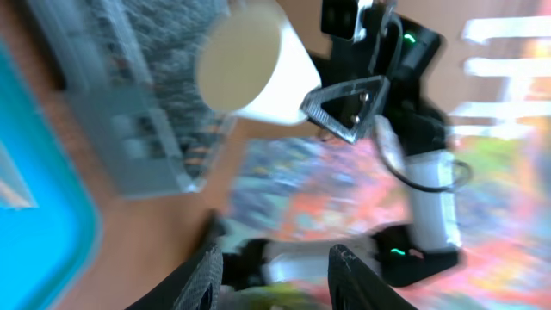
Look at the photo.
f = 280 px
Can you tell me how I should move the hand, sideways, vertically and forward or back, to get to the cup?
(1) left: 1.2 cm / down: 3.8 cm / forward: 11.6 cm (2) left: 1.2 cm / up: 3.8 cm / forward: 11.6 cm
(2)

